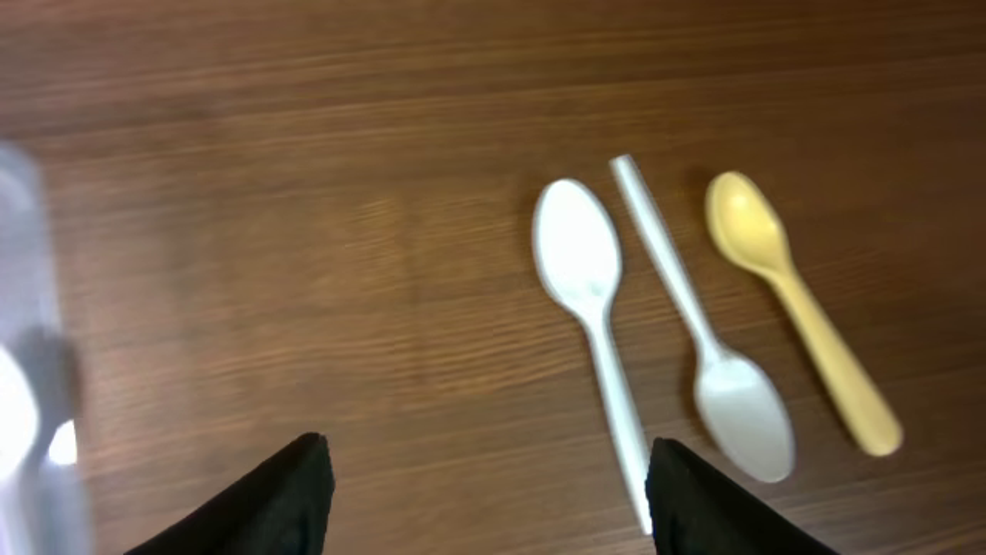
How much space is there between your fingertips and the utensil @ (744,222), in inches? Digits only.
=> 8.0
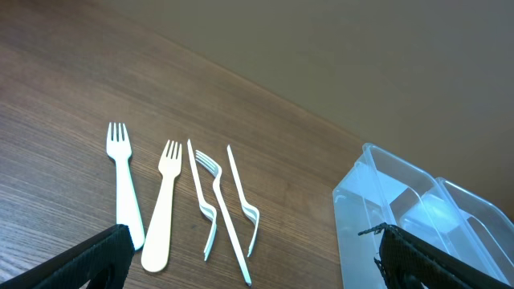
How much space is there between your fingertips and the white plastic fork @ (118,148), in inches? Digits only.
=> 10.1
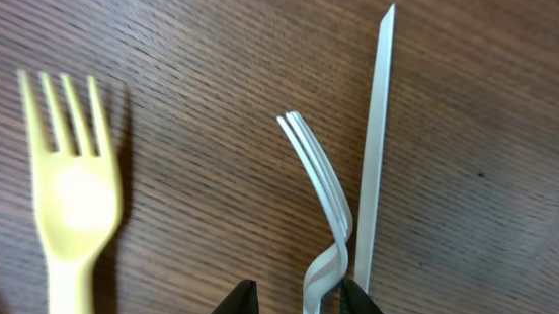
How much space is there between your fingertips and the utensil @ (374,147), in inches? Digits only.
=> 2.1
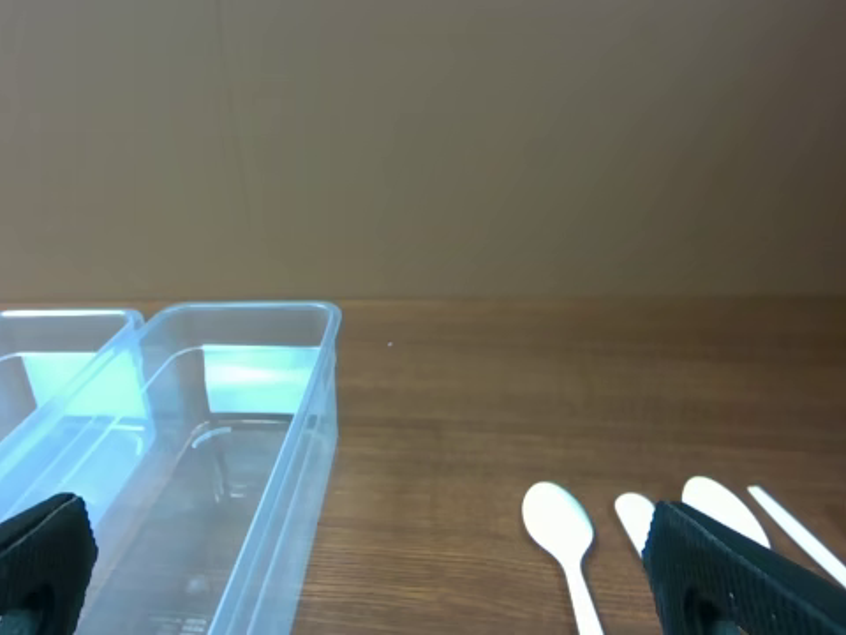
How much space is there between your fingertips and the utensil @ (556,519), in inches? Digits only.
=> 10.7
